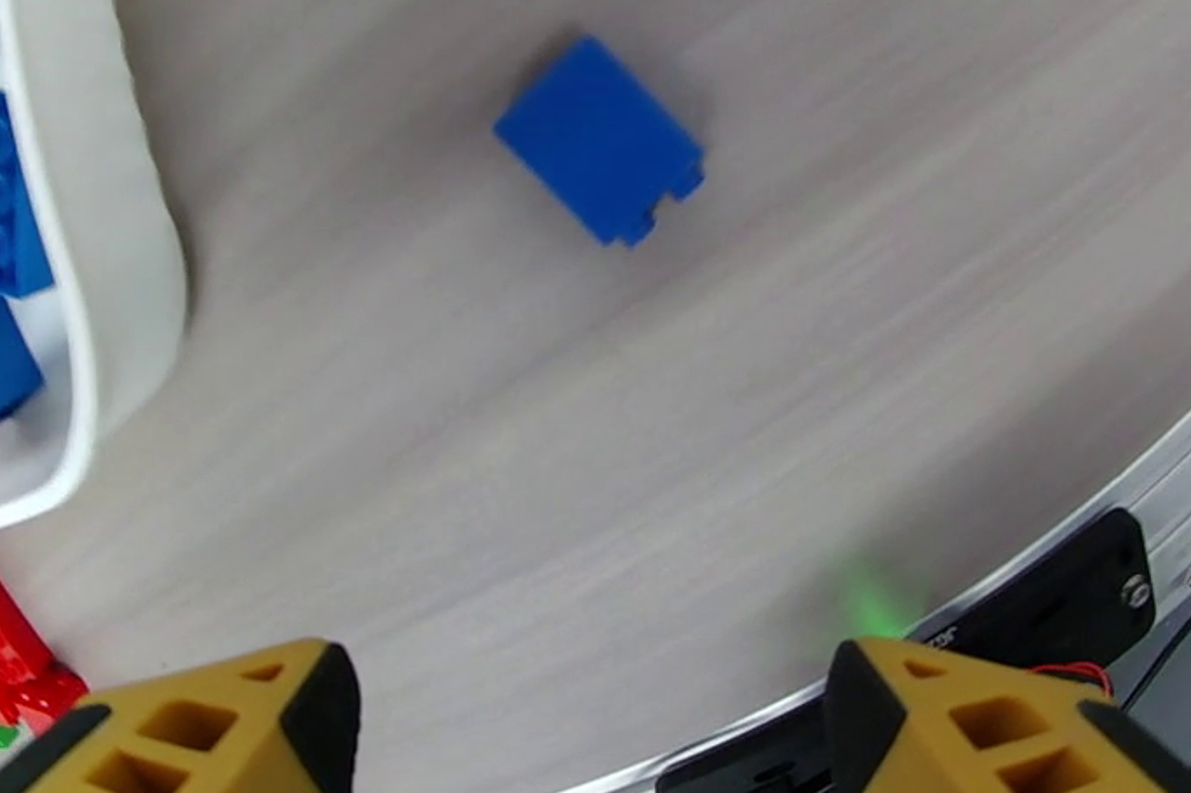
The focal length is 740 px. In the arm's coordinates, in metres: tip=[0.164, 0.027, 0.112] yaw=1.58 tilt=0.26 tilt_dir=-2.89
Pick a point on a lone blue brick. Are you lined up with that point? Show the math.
Lone blue brick: at (601, 142)
Where the gripper would land: (640, 421)
Error right in the image ≈ -0.008 m
Error up in the image ≈ 0.071 m
Image right, in the arm's axes = (cos(yaw), sin(yaw)) = (cos(1.58), sin(1.58)) = (-0.009, 1.000)
Image up, in the arm's axes = (-sin(yaw), cos(yaw)) = (-1.000, -0.009)
Move = error right * image right + error up * image up = -0.008 * (-0.009, 1.000) + 0.071 * (-1.000, -0.009) = (-0.071, -0.009) m
New position = tip + move = (0.164, 0.027) + (-0.071, -0.009) = (0.093, 0.018) m
Length of the move = sqrt((-0.071)^2 + (-0.009)^2) = 0.072 m
Lined up (within 0.02 m)? 0.072 >= 0.02, so no
